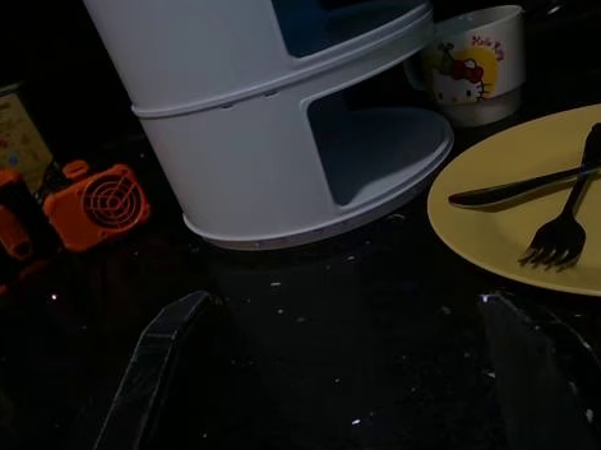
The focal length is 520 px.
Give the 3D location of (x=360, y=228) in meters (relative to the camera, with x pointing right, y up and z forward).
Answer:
(0.041, -0.002, 0.355)

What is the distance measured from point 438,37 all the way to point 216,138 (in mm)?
208

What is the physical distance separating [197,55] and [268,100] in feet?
0.158

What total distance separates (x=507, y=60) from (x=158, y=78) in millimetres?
270

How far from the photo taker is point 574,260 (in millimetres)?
249

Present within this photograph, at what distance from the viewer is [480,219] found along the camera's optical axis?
0.301 m

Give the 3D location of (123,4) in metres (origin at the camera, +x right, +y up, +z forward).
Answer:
(-0.105, 0.130, 0.315)

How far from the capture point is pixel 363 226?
357 millimetres

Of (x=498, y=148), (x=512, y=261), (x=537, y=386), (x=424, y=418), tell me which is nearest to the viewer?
(x=537, y=386)

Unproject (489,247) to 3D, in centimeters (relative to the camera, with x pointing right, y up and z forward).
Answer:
(9.9, -1.2, 27.0)

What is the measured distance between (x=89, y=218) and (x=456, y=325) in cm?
33.8

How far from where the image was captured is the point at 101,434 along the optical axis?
0.066 metres

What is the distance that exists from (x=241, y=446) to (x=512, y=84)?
354mm

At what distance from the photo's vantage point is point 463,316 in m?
0.248

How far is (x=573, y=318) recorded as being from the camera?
22.4 cm

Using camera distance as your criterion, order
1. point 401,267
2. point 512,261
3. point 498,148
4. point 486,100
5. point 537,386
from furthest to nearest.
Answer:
point 486,100
point 498,148
point 401,267
point 512,261
point 537,386

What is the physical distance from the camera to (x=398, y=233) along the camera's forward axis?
1.095ft

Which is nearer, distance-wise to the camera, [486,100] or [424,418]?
[424,418]

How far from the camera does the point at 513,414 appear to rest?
0.089m

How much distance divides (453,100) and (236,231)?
0.216m

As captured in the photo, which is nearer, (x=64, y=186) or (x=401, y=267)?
(x=401, y=267)

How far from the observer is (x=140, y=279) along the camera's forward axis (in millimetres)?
393

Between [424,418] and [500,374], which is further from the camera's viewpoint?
[424,418]
